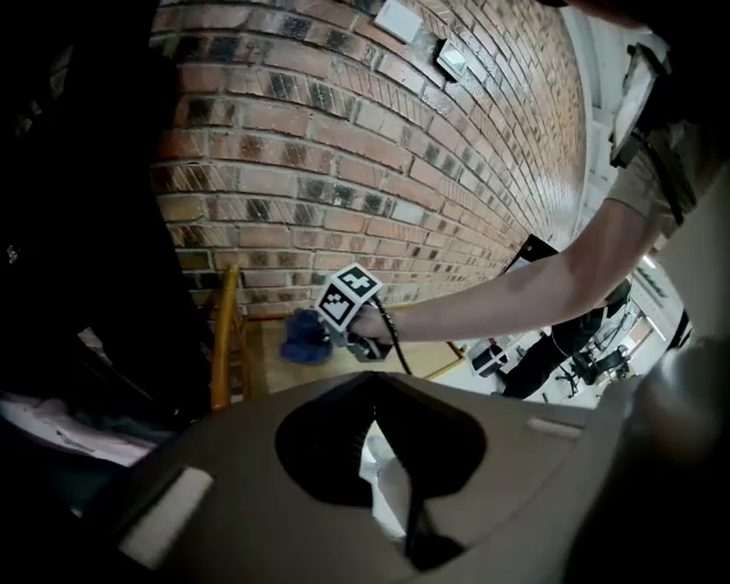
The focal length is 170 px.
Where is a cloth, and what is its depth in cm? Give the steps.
Position in the image: (302, 338)
Edge pixels: (306, 309), (306, 363)
Size in pixels = 363 − 309 = 54 px
Actual size ≈ 11.4 cm
Distance from the camera = focal length × actual size / size in pixels = 170 × 11.4 / 54 = 35.9 cm
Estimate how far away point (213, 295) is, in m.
0.363
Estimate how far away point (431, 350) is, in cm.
53.7
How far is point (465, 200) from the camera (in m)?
0.529
